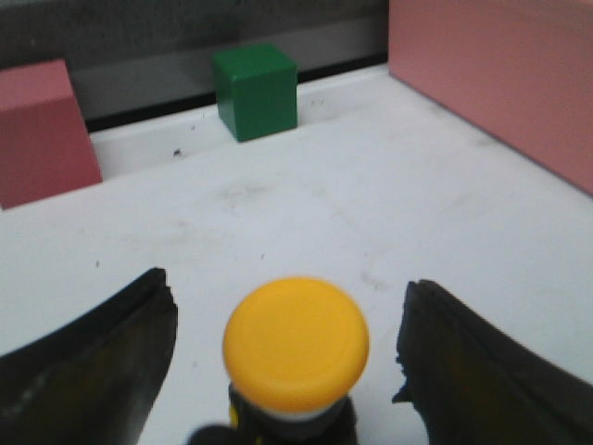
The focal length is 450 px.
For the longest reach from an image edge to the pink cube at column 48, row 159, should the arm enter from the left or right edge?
right
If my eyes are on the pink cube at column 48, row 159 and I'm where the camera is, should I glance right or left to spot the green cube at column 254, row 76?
right
